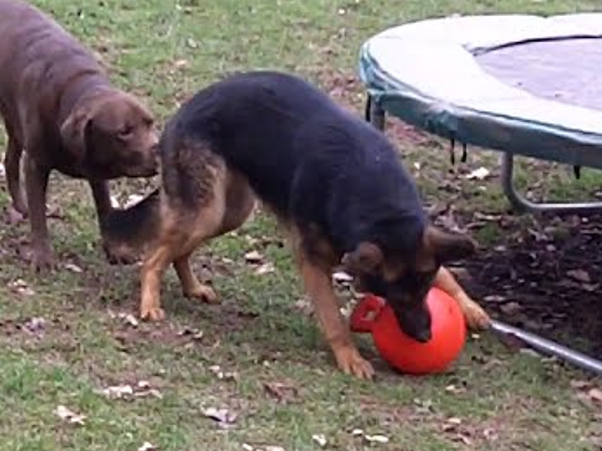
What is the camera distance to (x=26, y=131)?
7.20m

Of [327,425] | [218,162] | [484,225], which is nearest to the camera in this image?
[327,425]

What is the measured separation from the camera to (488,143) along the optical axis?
260 inches

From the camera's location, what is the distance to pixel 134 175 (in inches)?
277

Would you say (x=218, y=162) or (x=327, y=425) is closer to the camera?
(x=327, y=425)

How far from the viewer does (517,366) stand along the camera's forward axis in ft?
21.4

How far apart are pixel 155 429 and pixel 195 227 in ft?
4.58

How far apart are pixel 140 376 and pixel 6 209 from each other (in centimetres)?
220

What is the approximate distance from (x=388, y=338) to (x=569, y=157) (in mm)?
954

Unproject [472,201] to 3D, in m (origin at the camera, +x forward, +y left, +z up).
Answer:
(8.91, -0.89, 0.13)

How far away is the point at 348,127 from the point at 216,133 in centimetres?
56

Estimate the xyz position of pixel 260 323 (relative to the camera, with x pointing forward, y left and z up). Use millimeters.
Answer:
(6876, 164, -390)

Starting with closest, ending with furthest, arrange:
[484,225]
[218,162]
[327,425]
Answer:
1. [327,425]
2. [218,162]
3. [484,225]

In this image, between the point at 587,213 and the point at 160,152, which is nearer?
the point at 160,152

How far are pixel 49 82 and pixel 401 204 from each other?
5.90 ft

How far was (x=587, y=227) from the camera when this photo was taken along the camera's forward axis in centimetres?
876

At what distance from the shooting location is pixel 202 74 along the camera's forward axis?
10307 millimetres

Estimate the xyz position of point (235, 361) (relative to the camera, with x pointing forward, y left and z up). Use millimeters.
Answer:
(6296, 239, -497)

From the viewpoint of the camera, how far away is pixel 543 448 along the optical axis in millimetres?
5680

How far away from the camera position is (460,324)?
20.9 ft

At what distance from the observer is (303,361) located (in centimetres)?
638

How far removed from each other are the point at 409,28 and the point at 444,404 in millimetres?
2756
